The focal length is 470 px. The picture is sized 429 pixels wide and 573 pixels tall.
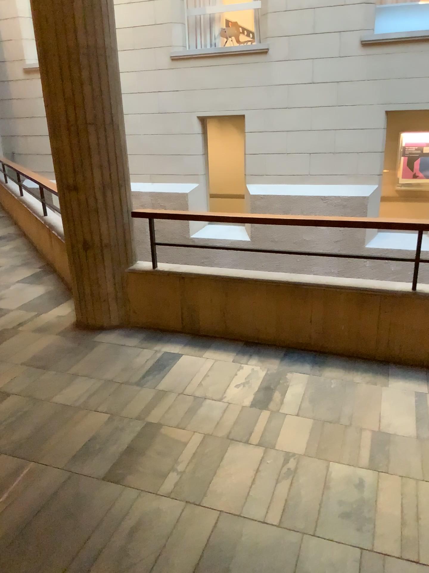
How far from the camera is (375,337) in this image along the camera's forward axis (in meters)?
3.15

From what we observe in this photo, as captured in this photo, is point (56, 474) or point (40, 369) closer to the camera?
point (56, 474)

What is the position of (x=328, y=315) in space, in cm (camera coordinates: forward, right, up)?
(323, 78, -24)

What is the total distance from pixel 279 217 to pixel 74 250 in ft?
4.99

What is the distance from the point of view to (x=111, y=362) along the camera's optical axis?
323 centimetres

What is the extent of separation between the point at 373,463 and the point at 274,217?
161 cm

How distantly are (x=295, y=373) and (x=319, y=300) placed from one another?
538mm

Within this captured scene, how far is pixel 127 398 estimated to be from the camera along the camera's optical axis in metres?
2.82

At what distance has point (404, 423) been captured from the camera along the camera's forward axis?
2500 mm

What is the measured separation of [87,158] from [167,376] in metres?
1.59

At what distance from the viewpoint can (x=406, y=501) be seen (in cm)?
202

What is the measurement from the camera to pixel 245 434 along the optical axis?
2.48 m

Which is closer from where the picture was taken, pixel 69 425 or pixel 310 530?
pixel 310 530

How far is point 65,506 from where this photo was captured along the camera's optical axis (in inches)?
80.7

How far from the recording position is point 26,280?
489 cm

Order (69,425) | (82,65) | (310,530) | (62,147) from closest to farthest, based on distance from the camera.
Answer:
(310,530) < (69,425) < (82,65) < (62,147)

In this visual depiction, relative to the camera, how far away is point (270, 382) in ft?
9.66

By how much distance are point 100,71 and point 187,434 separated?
7.93ft

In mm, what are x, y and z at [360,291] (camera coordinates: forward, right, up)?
(3098, 955, -70)

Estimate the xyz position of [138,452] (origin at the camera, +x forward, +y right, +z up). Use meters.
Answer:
(2.37, -0.37, -0.86)

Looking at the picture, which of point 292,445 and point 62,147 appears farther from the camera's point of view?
point 62,147

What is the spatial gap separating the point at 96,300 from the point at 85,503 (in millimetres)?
1861

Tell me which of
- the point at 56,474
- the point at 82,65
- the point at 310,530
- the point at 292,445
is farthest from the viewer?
the point at 82,65
